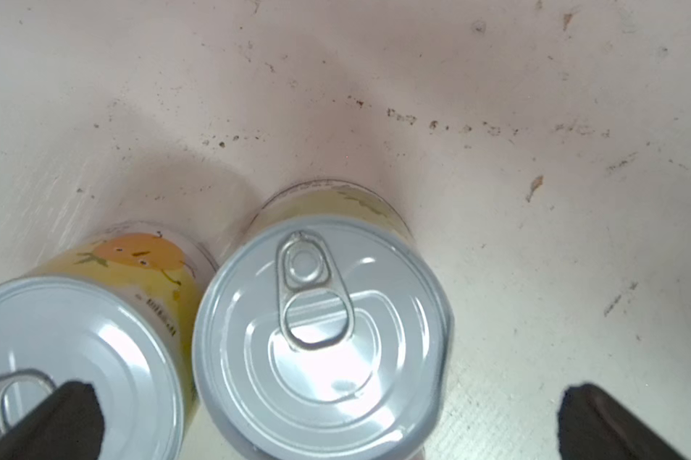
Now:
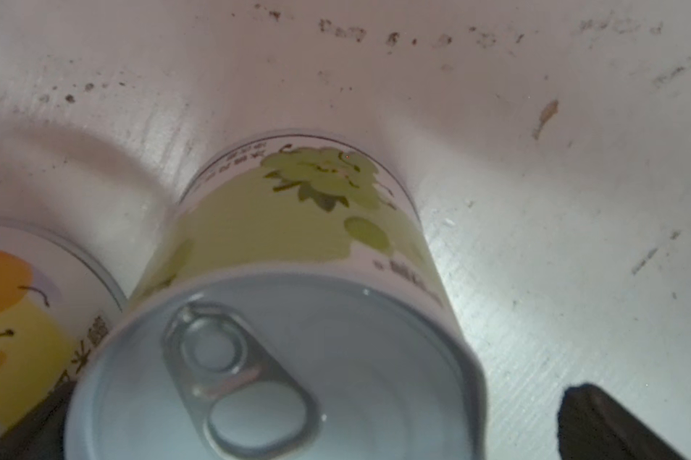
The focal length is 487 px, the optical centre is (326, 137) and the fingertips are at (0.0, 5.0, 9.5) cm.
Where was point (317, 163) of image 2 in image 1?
[366, 197]
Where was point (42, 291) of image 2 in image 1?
[190, 266]
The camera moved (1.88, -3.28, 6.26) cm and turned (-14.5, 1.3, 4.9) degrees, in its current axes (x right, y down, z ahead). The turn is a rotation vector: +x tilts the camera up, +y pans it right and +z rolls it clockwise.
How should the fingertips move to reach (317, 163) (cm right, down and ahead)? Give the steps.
In image 1: (366, 197)
Lens distortion: small
Without the rotation = (366, 197) rotated by (14.5, -1.3, -4.9) degrees = (355, 70)
Shift in y = 70 - 163 = -93 px
Pixels from centre = 70 - 137 = -67 px
Depth = (focal length * move down - pixels from centre * move ahead) / shift = (487 * (-3.28) - (-67) * 6.26) / (-93) = (-1597.36 - (-419.42)) / (-93) = -1177.94 / (-93) = 12.7 cm
Right of the camera = (x - centre x) * depth / focal length = (317 - 326) * 12.7 / 487 = -0.2 cm
Down from the camera = (y - centre y) * depth / focal length = (163 - 137) * 12.7 / 487 = 0.7 cm
Offset = (right, down, depth) - fingertips = (-0.2, 0.7, 12.7) - (0.0, 5.0, 9.5) = (-0.2, -4.3, 3.2) cm
If I closed now, would that point be between the fingertips? no
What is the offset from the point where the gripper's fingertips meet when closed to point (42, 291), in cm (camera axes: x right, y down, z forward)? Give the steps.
In image 1: (190, 266)
Lens distortion: small
Without the rotation = (190, 266) rotated by (14.5, -1.3, -4.9) degrees = (189, 152)
Shift in x = 189 - 42 = 147 px
Pixels from centre = 189 - 326 = -137 px
Depth = (focal length * move right - pixels from centre * move ahead) / shift = (487 * 1.88 - (-137) * 6.26) / 147 = (915.56 - (-857.62)) / 147 = 1773.18 / 147 = 12.1 cm
Right of the camera ≈ -7.1 cm
Down from the camera ≈ 3.6 cm
Offset = (right, down, depth) - fingertips = (-7.1, 3.6, 12.1) - (0.0, 5.0, 9.5) = (-7.1, -1.4, 2.6) cm
If I closed now, would that point be between the fingertips? no
